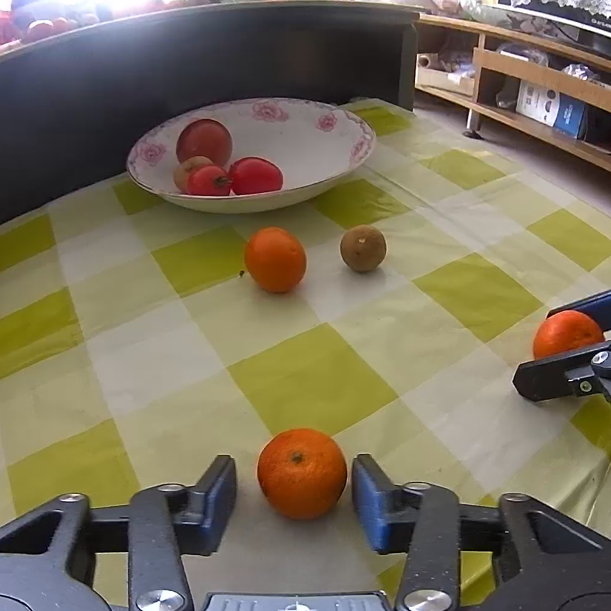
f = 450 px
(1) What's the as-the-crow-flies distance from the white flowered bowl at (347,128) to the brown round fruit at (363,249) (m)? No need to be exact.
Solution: 0.16 m
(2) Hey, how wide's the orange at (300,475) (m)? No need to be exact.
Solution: 0.03 m
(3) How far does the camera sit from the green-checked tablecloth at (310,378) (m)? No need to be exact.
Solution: 0.20 m
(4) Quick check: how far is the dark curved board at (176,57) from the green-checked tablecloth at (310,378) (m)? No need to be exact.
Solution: 0.30 m
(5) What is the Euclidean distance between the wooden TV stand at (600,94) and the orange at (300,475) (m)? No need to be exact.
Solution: 1.23 m
